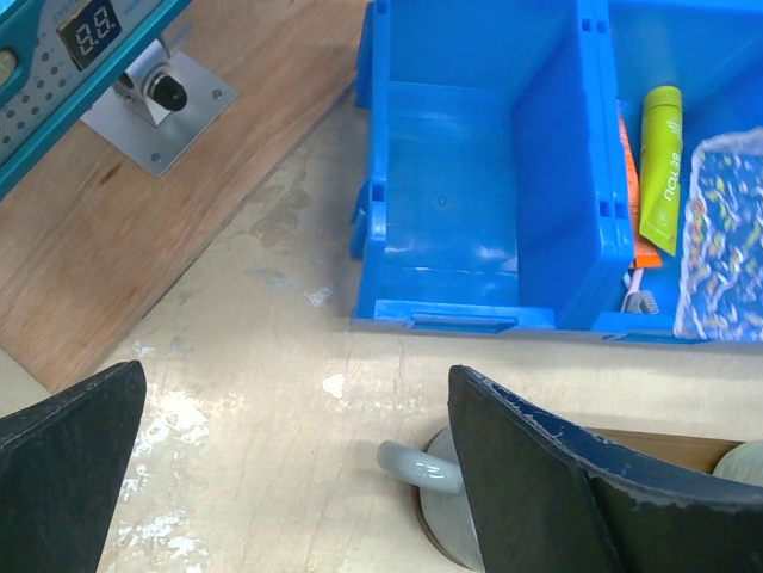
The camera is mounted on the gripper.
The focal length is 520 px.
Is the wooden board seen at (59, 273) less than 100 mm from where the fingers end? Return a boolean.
False

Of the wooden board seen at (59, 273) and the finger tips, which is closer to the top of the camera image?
The wooden board seen at (59, 273)

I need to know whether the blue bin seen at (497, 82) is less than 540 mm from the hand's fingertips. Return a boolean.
True

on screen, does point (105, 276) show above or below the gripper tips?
Above

